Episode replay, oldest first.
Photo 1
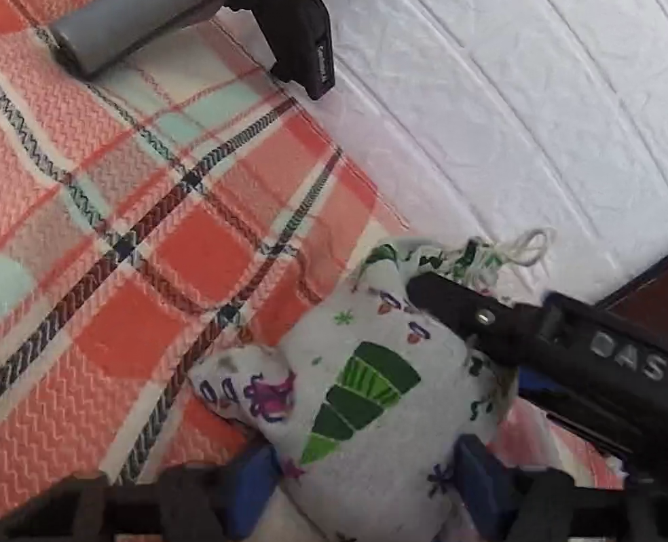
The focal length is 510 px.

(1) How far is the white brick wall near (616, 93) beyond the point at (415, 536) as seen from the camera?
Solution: ~18.8 centimetres
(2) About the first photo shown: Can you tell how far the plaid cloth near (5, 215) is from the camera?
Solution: ~13.2 centimetres
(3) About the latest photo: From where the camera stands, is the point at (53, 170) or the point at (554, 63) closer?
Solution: The point at (53, 170)
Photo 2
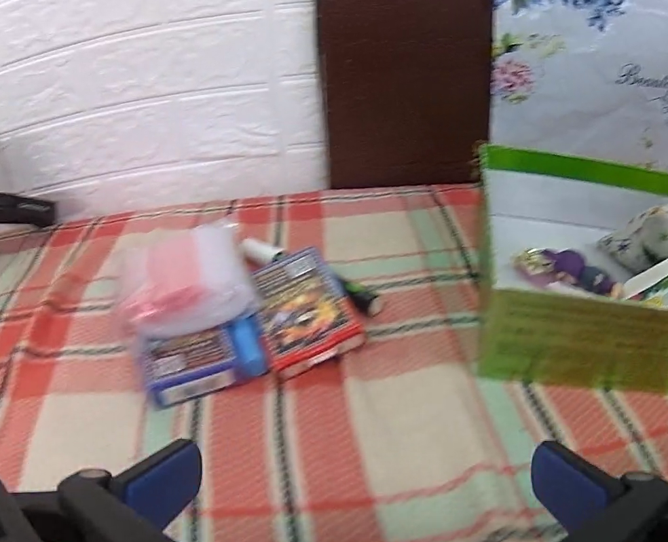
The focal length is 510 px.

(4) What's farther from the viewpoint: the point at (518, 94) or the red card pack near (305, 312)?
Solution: The point at (518, 94)
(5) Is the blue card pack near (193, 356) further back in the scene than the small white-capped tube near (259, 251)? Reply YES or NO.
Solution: NO
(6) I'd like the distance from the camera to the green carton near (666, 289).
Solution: ~28.2 centimetres
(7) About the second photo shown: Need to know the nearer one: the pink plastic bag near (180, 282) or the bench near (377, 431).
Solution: The bench
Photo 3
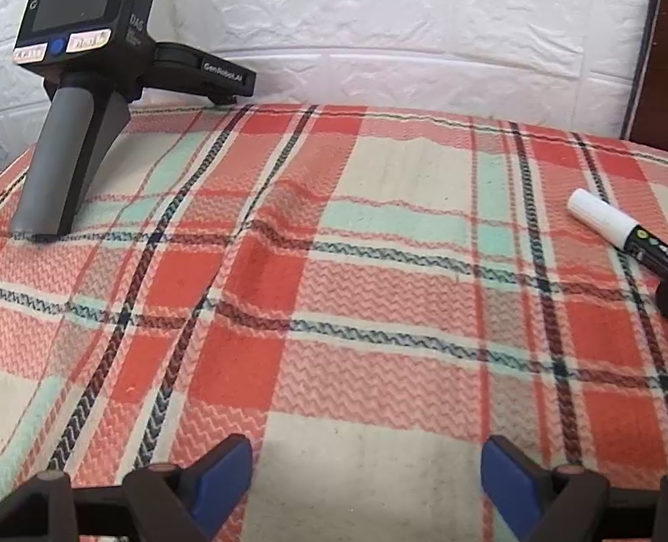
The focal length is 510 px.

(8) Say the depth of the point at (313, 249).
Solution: ~23.4 centimetres
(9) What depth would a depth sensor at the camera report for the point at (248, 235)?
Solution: ~22.8 centimetres
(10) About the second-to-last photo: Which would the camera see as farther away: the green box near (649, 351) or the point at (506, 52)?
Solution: The point at (506, 52)
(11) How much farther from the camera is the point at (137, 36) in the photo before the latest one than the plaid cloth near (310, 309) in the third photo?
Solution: 22.5 centimetres
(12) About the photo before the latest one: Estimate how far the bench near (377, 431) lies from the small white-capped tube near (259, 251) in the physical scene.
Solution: ~18.7 centimetres
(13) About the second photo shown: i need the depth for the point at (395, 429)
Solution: ~25.7 centimetres
